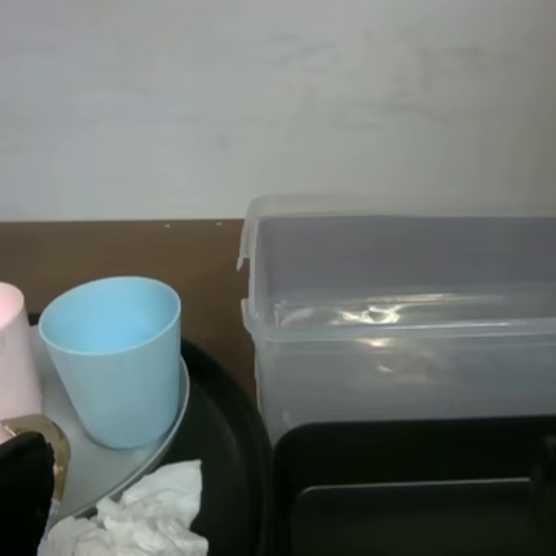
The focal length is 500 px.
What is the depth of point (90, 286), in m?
0.308
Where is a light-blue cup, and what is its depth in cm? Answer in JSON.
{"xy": [110, 323], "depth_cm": 31.9}
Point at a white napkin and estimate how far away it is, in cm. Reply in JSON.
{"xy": [136, 527], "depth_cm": 23.0}
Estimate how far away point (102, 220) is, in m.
0.636
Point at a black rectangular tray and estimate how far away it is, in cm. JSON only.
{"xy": [411, 487], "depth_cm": 28.6}
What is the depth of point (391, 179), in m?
0.609
